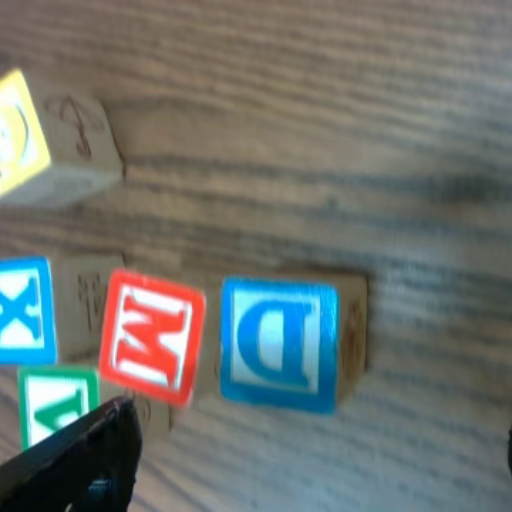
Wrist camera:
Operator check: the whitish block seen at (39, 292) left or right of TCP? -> Left, that's it.
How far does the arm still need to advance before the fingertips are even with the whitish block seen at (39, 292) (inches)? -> 1.7 in along the approach axis.
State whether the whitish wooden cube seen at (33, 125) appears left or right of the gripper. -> Left, no doubt.
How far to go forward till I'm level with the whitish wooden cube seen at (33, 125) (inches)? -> Approximately 2.4 in.
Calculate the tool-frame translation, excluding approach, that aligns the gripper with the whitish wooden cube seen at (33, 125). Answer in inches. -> Go 3.3 in left and 2.0 in up.
